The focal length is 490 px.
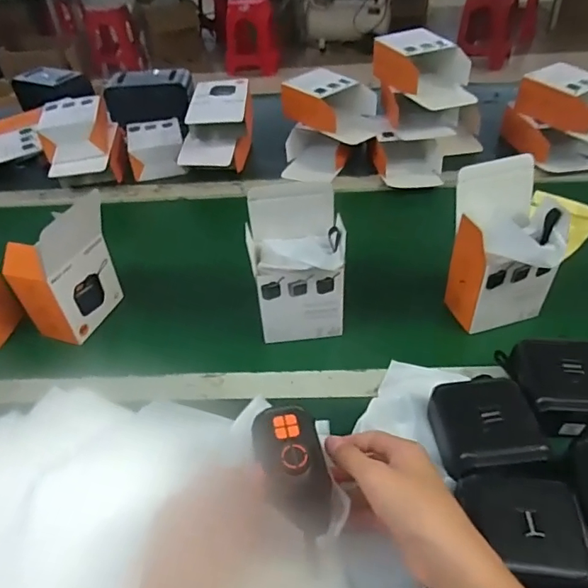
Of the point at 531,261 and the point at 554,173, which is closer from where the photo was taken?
the point at 531,261

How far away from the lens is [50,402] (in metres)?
0.562

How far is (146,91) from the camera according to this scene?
103.0 cm

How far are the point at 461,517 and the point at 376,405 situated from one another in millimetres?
148

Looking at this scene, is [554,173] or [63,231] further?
[554,173]

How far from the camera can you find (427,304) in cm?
66.9

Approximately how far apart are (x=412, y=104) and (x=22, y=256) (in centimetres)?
64.5

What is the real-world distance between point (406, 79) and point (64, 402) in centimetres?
70.4

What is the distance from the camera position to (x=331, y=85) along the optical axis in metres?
0.890

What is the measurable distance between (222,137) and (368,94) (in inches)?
10.99

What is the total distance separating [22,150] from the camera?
0.946m

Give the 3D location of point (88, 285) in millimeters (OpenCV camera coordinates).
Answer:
(-261, -10, 628)

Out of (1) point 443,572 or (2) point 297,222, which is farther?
(2) point 297,222

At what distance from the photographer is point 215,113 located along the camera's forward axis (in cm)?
82.6

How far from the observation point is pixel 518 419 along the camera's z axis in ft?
1.549

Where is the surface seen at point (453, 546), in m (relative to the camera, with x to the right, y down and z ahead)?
(0.107, 0.169, 0.331)

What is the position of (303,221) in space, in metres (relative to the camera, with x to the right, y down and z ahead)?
(0.011, -0.083, 0.565)

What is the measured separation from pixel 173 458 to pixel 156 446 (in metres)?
0.024

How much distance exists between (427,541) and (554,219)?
0.394m

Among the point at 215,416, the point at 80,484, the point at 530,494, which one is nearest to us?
the point at 530,494

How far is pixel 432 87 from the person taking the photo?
0.866m

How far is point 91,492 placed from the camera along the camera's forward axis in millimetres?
474

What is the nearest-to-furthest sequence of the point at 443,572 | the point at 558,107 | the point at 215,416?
the point at 443,572
the point at 215,416
the point at 558,107
